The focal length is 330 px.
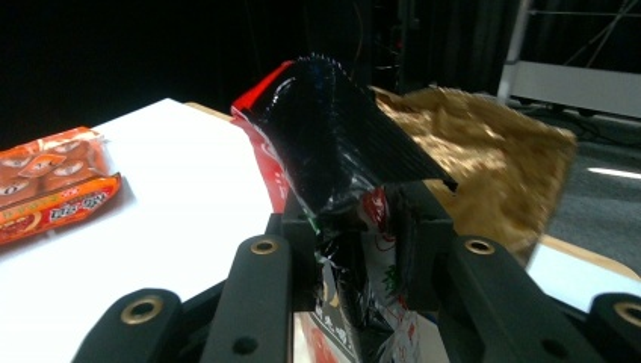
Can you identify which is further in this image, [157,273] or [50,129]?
[50,129]

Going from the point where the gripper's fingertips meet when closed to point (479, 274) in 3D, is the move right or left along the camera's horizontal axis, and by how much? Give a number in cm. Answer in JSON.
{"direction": "right", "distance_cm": 2.1}

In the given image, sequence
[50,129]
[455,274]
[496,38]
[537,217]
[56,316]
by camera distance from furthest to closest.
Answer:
[496,38], [50,129], [56,316], [537,217], [455,274]

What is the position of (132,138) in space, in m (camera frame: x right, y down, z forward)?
(-0.330, -0.075, 0.576)

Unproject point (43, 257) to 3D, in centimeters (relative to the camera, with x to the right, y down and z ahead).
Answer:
(-30.3, 8.4, 35.7)

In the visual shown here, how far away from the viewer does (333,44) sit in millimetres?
1439

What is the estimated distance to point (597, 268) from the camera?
10.89 inches

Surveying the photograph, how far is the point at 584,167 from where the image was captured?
139.1 cm

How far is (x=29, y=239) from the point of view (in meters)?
0.38

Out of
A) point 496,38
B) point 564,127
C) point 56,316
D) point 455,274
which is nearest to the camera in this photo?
point 455,274

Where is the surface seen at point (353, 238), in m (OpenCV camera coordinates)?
(0.008, 0.014, 0.080)

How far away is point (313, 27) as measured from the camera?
1.38 metres

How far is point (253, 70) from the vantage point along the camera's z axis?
63.04 inches

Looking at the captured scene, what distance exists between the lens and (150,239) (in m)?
0.36

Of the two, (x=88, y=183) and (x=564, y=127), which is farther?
(x=564, y=127)

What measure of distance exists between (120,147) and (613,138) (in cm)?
197.1

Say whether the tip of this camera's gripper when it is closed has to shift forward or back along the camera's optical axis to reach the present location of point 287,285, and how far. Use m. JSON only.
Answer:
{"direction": "back", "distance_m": 0.053}

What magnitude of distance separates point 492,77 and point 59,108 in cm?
207.0

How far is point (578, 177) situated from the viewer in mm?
1339

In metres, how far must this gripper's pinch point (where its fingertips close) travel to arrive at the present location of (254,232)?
0.26

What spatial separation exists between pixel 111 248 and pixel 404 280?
377mm

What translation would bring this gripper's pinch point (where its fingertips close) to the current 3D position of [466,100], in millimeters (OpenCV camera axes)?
(54, -41, 28)

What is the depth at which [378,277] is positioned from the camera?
83 mm

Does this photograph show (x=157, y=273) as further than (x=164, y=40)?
No

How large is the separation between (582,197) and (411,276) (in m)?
1.53

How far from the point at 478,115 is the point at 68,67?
1.34 metres

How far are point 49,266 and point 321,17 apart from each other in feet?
4.28
